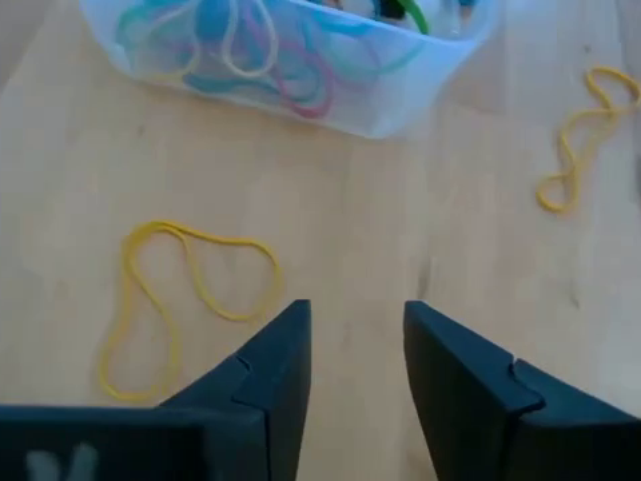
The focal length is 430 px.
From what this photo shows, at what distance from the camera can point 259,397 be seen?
0.060 metres

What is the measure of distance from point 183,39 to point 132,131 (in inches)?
2.20

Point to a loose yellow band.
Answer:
[202,294]

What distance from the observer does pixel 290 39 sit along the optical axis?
18.8 centimetres

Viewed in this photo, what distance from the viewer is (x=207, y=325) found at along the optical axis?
7.70 inches

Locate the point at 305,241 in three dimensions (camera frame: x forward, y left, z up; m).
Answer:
(0.221, 0.008, 0.000)

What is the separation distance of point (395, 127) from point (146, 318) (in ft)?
0.536

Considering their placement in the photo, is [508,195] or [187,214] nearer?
[187,214]

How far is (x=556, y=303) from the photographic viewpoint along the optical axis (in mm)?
238

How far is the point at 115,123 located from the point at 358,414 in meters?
0.190

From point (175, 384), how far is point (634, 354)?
0.781 ft

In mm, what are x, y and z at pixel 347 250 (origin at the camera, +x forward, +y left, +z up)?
(224, -14, -5)

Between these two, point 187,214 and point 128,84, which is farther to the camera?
point 128,84

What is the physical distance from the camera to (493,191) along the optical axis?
0.843ft

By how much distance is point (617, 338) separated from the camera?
0.238 meters

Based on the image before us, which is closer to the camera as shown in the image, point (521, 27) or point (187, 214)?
point (187, 214)

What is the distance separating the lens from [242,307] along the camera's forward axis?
0.202 metres

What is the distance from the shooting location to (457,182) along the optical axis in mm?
254
